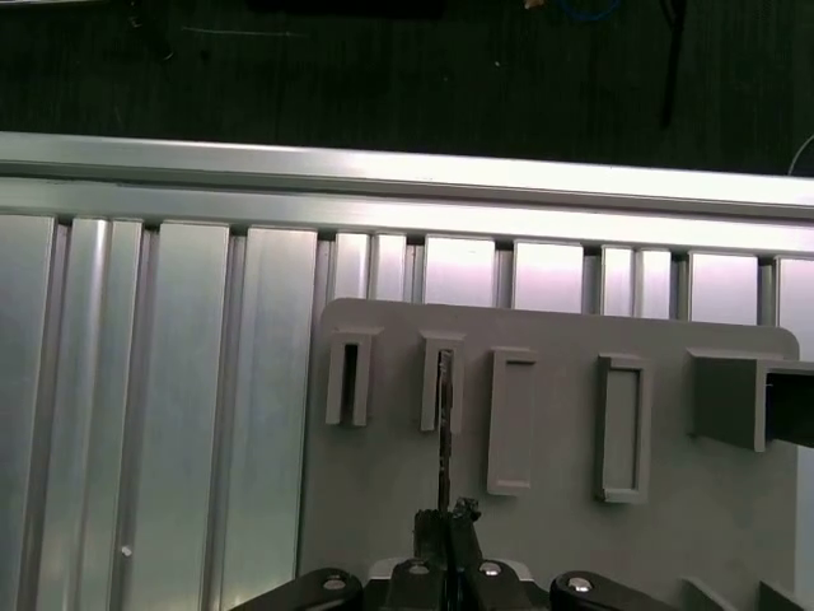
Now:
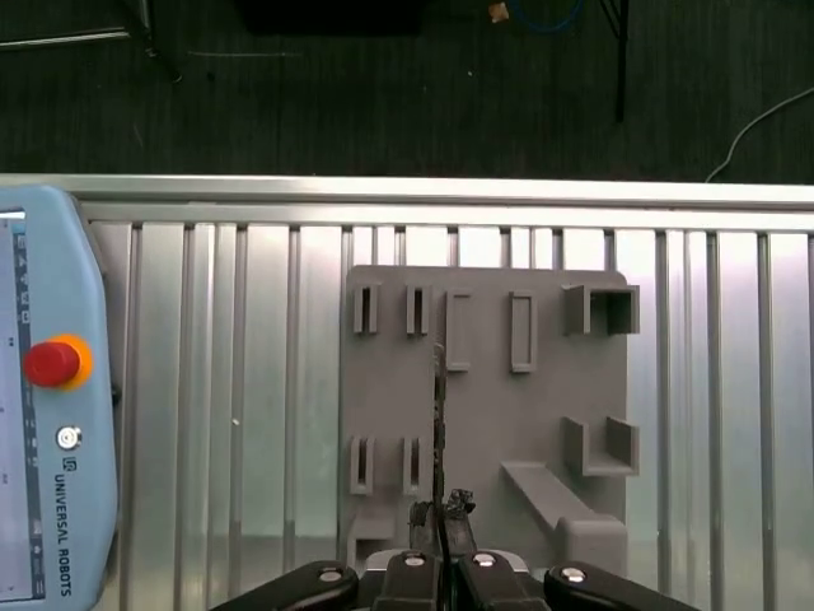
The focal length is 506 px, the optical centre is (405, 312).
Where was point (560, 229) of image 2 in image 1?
[684, 252]
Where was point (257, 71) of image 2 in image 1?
[257, 52]
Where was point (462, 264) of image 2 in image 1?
[518, 303]
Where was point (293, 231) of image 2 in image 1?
[236, 235]
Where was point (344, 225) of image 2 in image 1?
[322, 230]
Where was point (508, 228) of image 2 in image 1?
[596, 246]
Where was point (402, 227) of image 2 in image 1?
[420, 236]
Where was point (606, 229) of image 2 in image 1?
[761, 255]
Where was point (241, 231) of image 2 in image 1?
[149, 230]
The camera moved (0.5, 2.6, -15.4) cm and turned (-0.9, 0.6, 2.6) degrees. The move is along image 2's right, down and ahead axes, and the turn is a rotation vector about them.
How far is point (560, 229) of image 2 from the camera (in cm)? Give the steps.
Same point in image 1: (684, 252)
Lens distortion: small
Corrected for the turn = (684, 252) rotated by (0.9, -0.6, -2.6) degrees = (675, 232)
Shift in x = 675 - 560 = 115 px
Pixels from centre = 675 - 405 = 270 px
Depth = (focal length * move right - pixels from centre * move ahead) / shift = (506 * 0.5 - 270 * (-15.4)) / 115 = (253 - (-4158)) / 115 = 4411 / 115 = 38.4 cm
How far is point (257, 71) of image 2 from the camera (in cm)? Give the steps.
Same point in image 1: (257, 52)
Lens distortion: small
Corrected for the turn = (257, 52) rotated by (0.9, -0.6, -2.6) degrees = (238, 48)
Shift in y = 48 - 71 = -23 px
Pixels from centre = 48 - 312 = -264 px
Depth = (focal length * move down - pixels from centre * move ahead) / shift = (506 * 2.6 - (-264) * (-15.4)) / (-23) = (1315.6 - 4065.6) / (-23) = -2750 / (-23) = 119.6 cm
